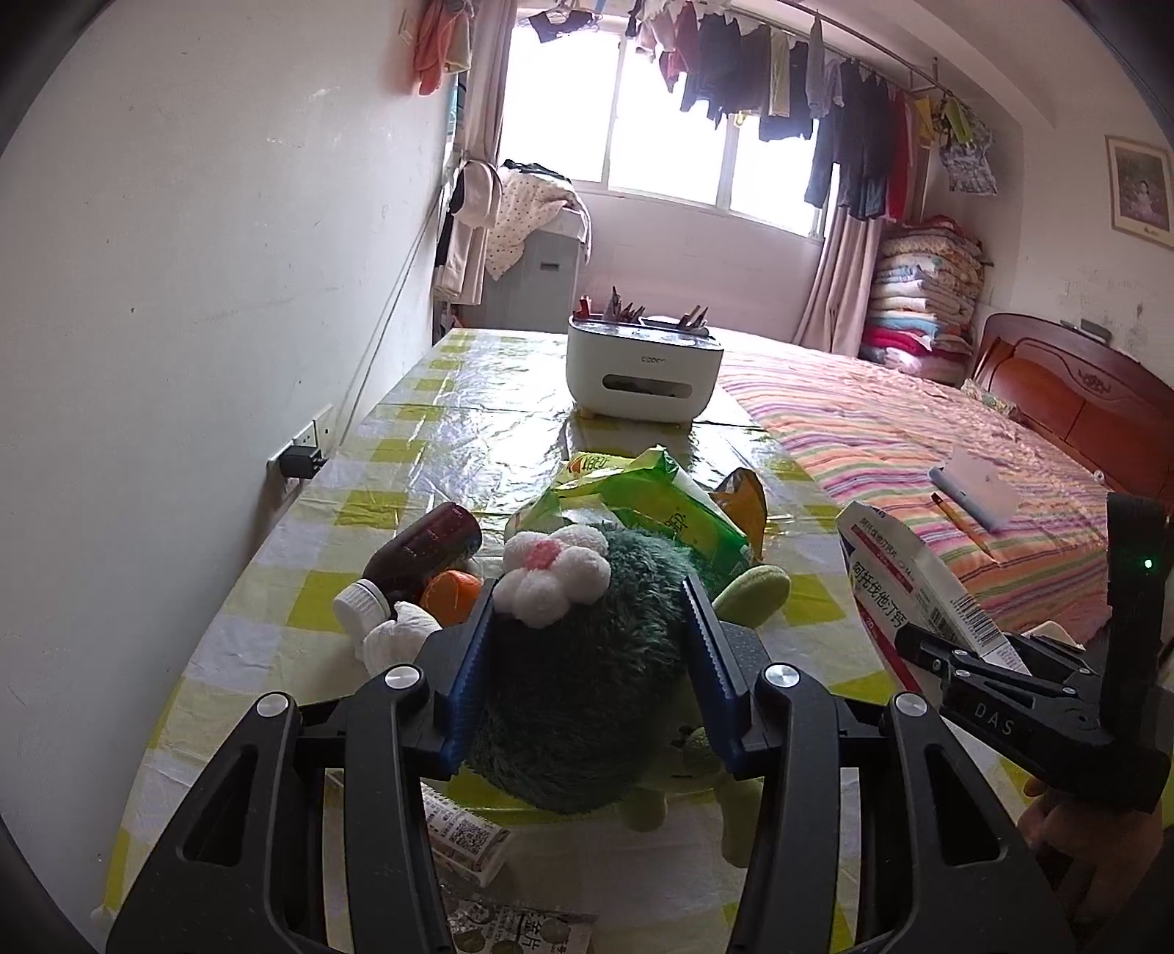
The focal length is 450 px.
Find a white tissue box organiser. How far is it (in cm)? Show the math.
Location: (643, 368)
Edge pixels: (565, 363), (715, 385)
Span in pixels = sqrt((715 - 565)^2 + (385 - 363)^2) = 152 px
Real span ≈ 19.4 cm
Distance from the camera = focal length * real span / span in pixels = 450 * 19.4 / 152 = 57.4 cm
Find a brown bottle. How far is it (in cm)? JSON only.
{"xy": [419, 558], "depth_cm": 25.4}
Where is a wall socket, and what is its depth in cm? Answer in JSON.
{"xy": [304, 437], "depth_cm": 70.1}
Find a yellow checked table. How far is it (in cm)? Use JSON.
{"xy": [441, 441], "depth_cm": 47.7}
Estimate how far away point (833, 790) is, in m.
0.045
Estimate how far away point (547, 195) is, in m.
1.802
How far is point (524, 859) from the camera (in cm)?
14.1
